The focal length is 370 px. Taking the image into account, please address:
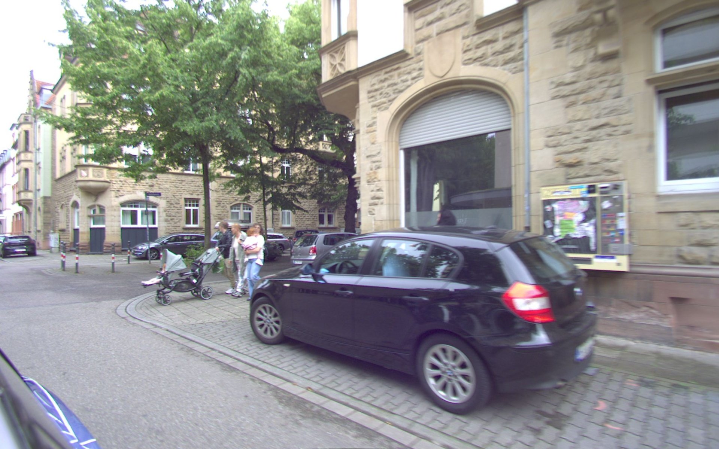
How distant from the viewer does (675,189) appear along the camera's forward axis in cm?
435

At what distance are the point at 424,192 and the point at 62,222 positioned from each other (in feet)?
98.5

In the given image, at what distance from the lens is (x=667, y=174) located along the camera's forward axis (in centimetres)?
440

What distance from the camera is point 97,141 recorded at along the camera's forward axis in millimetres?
13669

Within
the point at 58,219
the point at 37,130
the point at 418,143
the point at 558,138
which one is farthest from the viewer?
the point at 37,130

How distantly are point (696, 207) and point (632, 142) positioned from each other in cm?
95

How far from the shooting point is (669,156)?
443cm

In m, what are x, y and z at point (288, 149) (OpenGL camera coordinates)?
(-3.72, 4.09, -21.33)

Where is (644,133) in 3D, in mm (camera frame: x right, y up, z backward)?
(3373, 1016, -4334)

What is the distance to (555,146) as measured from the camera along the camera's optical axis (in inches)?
196

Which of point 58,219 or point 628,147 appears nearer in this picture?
point 628,147

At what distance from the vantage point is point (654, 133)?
435 centimetres

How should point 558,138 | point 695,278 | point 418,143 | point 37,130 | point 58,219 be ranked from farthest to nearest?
point 37,130, point 58,219, point 418,143, point 558,138, point 695,278

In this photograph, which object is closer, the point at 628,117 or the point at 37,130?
the point at 628,117

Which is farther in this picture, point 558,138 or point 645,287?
point 558,138

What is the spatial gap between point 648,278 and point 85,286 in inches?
499

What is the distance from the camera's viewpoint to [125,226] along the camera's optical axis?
24385 mm

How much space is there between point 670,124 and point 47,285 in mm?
14213

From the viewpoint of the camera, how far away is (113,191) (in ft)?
77.1

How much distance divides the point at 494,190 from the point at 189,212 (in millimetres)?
25688

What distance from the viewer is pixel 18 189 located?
142 feet

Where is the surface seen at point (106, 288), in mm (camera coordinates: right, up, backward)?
(-6737, -1733, -10158)

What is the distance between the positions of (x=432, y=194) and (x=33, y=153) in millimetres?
42474
